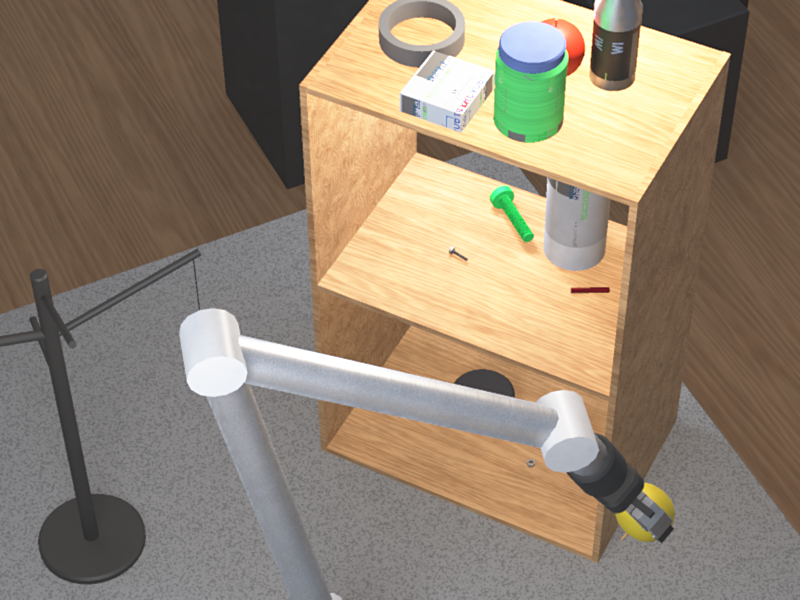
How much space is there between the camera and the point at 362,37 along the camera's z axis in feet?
7.414

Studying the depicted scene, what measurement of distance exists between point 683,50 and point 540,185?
5.670 ft

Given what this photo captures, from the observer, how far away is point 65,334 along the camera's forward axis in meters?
2.125

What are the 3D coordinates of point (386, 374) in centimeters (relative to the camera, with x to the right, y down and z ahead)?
(-1.3, 7.3, 199.3)

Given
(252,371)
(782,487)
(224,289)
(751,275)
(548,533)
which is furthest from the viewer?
(751,275)

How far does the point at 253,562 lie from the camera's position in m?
2.556

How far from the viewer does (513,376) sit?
2750mm

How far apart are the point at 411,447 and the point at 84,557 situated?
1.473 ft

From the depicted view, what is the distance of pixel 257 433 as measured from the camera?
2.017m

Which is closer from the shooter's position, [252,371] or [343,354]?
[252,371]

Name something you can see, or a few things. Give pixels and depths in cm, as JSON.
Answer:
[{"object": "bolt", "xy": [506, 203], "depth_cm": 249.7}, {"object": "jar", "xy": [530, 82], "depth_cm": 207.1}]

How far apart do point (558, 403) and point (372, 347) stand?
65.8 cm

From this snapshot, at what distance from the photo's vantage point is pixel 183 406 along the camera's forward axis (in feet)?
8.956

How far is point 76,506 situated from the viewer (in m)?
2.601

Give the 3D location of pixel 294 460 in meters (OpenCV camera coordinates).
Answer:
(-0.139, 0.211, 2.666)

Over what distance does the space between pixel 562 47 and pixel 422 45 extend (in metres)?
0.200

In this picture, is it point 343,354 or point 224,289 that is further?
point 224,289

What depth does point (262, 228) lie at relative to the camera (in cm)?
295.7
